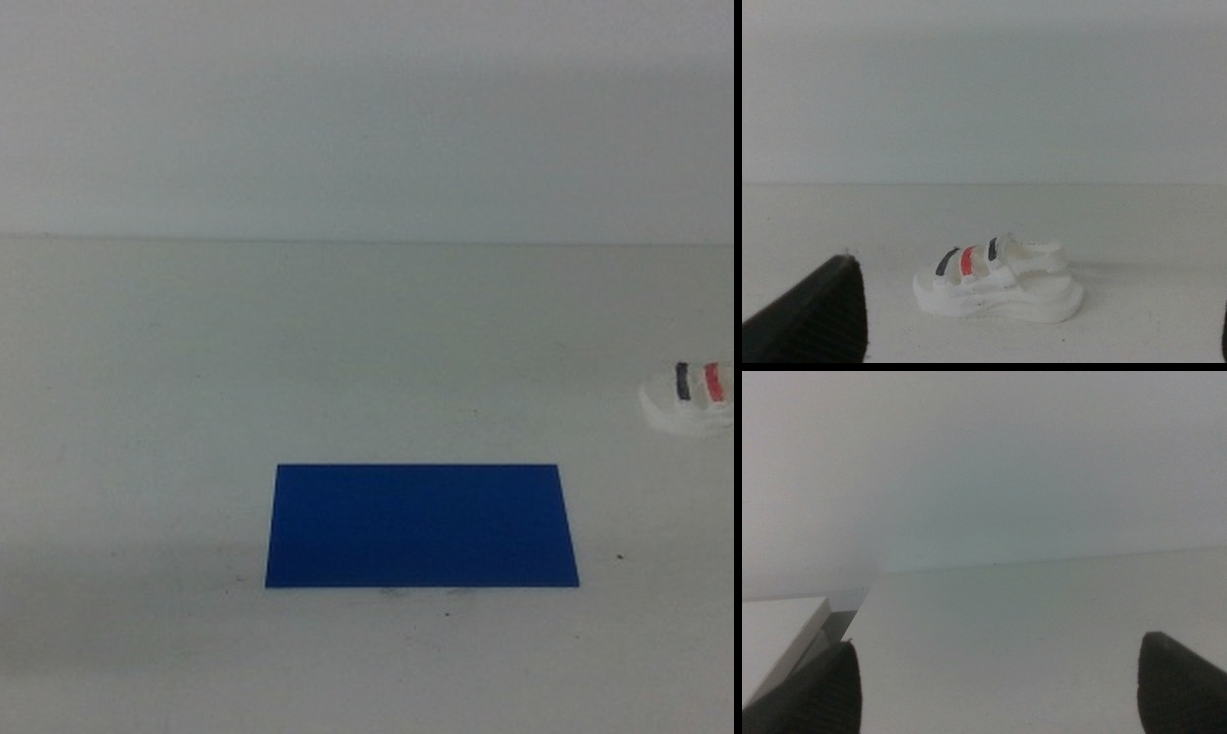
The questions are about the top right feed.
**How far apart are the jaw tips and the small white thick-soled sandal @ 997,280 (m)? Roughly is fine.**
0.32

